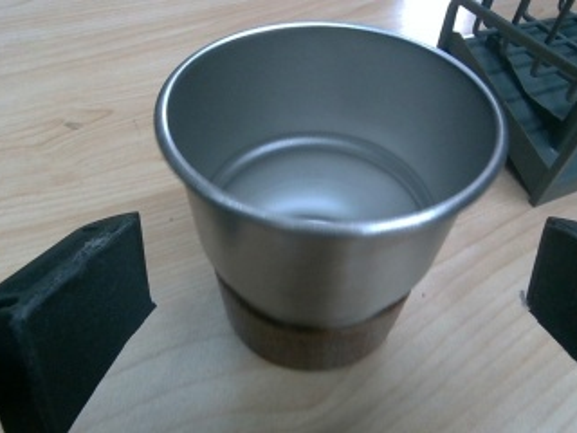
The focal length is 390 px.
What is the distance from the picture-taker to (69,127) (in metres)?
0.21

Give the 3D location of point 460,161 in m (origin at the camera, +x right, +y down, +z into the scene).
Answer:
(0.047, -0.015, 0.104)

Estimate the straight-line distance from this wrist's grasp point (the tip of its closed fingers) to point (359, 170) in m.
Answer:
0.03

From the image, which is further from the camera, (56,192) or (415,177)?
(56,192)

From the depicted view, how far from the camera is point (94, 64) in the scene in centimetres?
25.5

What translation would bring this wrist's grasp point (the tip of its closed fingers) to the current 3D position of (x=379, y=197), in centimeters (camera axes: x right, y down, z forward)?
(1.8, -1.4, 2.0)

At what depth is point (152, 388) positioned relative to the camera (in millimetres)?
131

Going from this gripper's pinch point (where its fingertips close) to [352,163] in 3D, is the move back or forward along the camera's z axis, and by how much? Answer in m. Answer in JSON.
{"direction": "forward", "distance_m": 0.023}

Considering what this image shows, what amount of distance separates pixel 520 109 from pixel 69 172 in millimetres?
221

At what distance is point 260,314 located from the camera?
11.1 centimetres

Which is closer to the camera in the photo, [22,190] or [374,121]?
[374,121]

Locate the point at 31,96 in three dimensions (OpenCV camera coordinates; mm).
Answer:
(-150, -70, 232)

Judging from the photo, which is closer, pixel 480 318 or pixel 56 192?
pixel 480 318

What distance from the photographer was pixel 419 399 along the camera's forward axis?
0.13 metres

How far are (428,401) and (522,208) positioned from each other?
10.6cm

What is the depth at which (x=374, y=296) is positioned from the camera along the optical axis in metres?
0.09

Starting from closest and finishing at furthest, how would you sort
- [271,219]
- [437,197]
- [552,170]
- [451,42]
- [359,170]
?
[271,219] < [437,197] < [359,170] < [552,170] < [451,42]

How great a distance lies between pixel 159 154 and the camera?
0.20 m

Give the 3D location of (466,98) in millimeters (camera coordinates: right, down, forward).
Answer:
(46, -31, 101)

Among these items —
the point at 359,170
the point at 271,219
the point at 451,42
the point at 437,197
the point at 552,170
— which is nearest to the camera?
the point at 271,219

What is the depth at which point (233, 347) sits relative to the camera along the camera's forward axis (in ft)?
0.46

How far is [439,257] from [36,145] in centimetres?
20.5

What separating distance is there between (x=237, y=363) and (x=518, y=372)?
98mm

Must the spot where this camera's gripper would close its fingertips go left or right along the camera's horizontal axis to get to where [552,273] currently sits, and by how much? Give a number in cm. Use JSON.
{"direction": "right", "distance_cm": 4.0}

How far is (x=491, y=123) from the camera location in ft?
0.30

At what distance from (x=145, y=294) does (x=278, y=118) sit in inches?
2.87

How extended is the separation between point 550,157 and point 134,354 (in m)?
0.19
